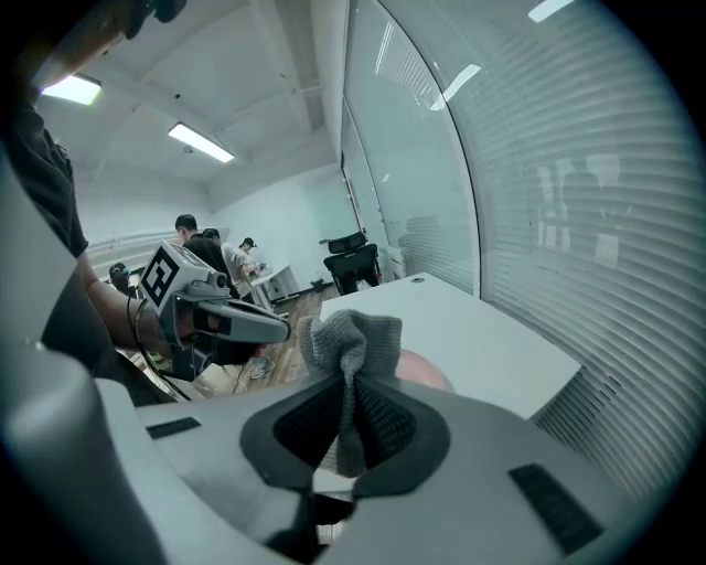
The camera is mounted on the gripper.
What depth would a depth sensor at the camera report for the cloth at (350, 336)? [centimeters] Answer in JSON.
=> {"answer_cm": 10.7}
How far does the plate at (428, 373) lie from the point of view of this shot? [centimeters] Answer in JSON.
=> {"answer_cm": 31.2}
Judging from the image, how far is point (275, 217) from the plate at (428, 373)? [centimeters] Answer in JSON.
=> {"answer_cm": 337.6}
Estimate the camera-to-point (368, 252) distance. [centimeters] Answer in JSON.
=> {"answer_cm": 145.2}
